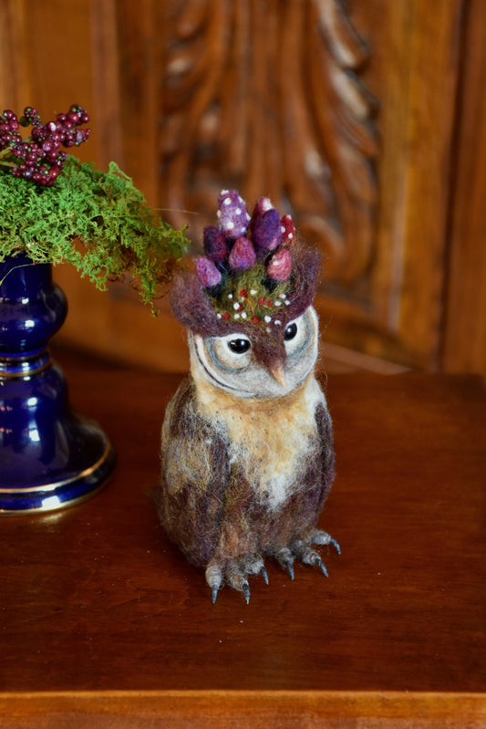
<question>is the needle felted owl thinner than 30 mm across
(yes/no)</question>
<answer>No</answer>
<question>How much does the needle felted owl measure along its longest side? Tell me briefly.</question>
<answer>About 140 mm, I think.</answer>
